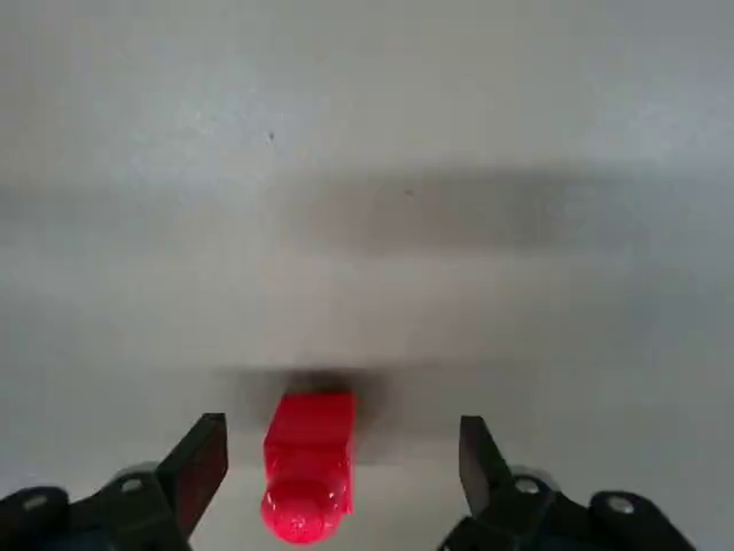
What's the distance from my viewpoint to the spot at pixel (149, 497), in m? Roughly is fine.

approximately 0.09 m

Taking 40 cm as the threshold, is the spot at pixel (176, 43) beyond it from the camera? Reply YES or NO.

NO

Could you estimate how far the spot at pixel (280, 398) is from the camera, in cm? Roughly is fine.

approximately 19 cm

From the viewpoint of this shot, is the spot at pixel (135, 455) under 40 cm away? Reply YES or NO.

YES

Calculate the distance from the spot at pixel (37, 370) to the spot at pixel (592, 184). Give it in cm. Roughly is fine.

approximately 24 cm

